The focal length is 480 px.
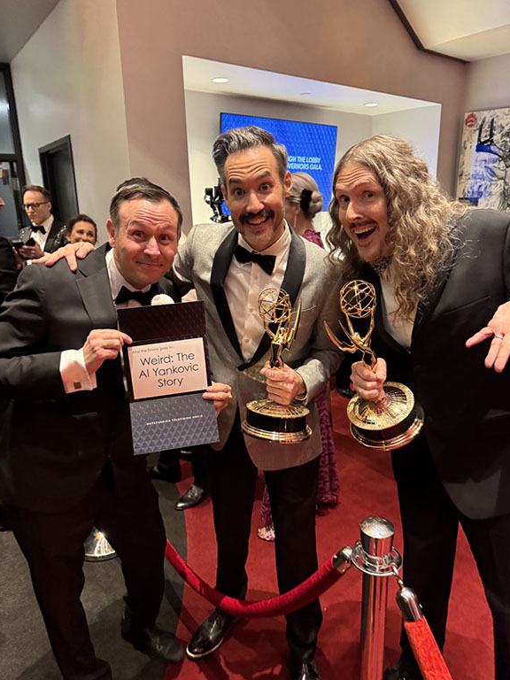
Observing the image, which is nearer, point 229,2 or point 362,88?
point 229,2

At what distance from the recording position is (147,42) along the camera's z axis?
392 centimetres

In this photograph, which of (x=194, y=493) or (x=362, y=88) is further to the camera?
(x=362, y=88)

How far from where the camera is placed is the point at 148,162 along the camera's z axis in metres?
4.11

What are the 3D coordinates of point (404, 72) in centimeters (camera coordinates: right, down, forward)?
(191, -343, 617)

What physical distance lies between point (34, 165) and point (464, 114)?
624 centimetres

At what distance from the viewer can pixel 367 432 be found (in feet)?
4.68

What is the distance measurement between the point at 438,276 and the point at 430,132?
6.81m

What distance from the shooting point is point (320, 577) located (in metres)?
1.56

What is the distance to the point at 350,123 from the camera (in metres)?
8.05

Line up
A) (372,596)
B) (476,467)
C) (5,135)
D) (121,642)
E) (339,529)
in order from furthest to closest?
(5,135) → (339,529) → (121,642) → (476,467) → (372,596)

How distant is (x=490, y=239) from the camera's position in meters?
1.49

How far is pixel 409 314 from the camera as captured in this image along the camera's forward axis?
5.03 ft

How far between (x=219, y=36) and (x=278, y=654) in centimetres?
471

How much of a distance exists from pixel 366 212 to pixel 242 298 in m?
0.56

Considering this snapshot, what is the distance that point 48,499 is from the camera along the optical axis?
5.29 ft

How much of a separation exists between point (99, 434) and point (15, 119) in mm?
6863

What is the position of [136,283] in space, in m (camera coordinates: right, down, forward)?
(-0.41, -0.19, 1.66)

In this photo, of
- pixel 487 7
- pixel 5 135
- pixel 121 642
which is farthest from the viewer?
pixel 5 135

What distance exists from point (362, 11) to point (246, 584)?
19.4 feet

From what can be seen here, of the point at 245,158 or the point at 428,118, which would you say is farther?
the point at 428,118

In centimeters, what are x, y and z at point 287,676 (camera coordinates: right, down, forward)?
(14, 144, 206)

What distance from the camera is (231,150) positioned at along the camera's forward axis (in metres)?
1.69
